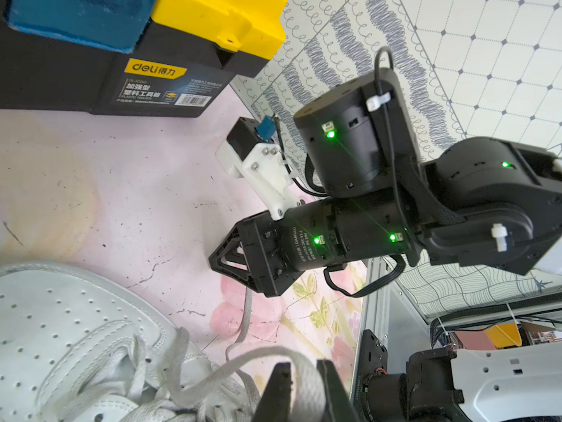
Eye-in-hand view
Along the tool axis, the shoe sits beyond the tool tip by 2.8 cm.
From the hand's current position, the shoe is to the left.
